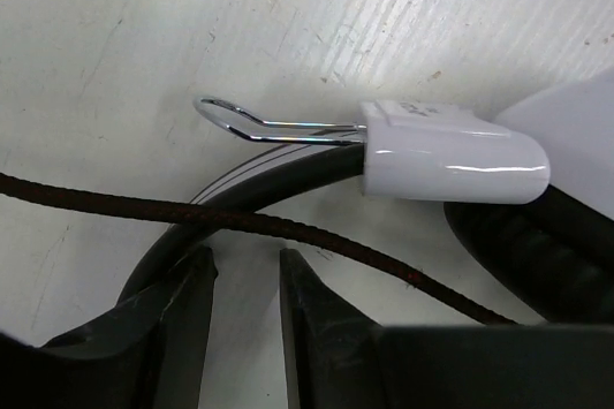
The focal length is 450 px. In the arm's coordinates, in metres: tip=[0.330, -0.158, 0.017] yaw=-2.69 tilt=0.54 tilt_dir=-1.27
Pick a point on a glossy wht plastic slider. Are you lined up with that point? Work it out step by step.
Glossy wht plastic slider: at (429, 151)
Spot straight below the gripper: (244, 255)
Gap right in the picture ≈ 0.037 m
Gap up in the picture ≈ 0.046 m
Picture right, in the arm's axes = (cos(yaw), sin(yaw)) = (cos(-2.69), sin(-2.69)) = (-0.900, -0.436)
Picture up, in the arm's axes = (-sin(yaw), cos(yaw)) = (0.436, -0.900)
Move = gap right * picture right + gap up * picture up = 0.037 * (-0.900, -0.436) + 0.046 * (0.436, -0.900) = (-0.013, -0.058) m
Target = tip + move = (0.330, -0.158) + (-0.013, -0.058) = (0.317, -0.216) m
Distance to move = sqrt((-0.013)^2 + (-0.058)^2) = 0.059 m
Lined up (within 0.02 m)? 0.059 >= 0.02, so no
